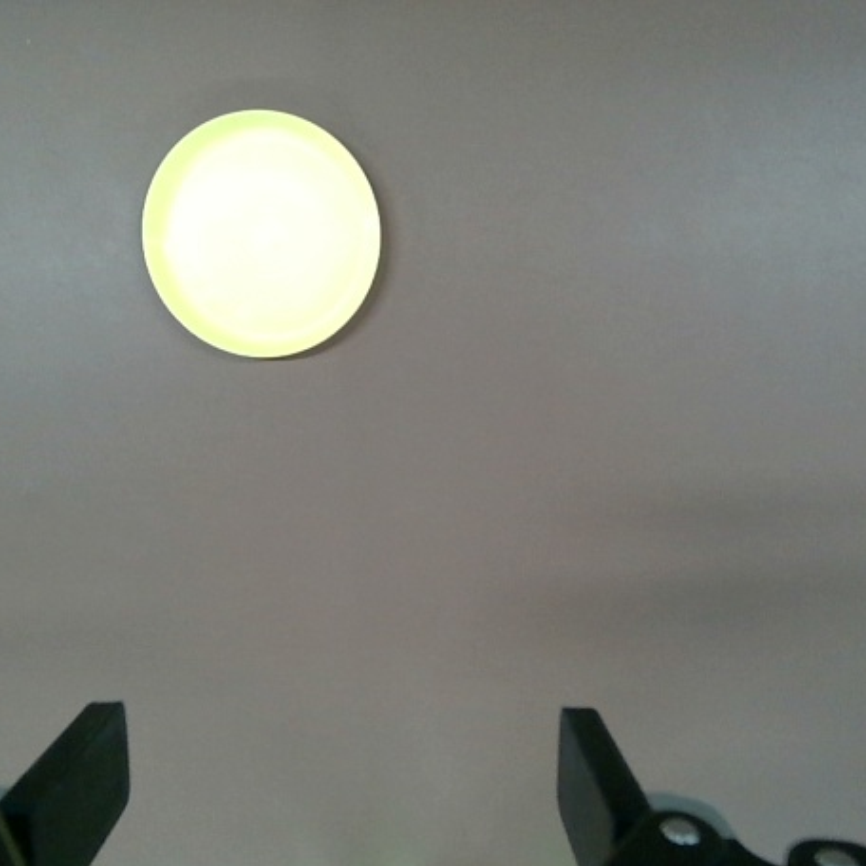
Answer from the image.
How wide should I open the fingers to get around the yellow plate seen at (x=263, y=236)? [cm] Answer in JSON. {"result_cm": 18.3}
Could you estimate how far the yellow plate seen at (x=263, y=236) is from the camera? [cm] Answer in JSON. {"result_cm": 57.9}
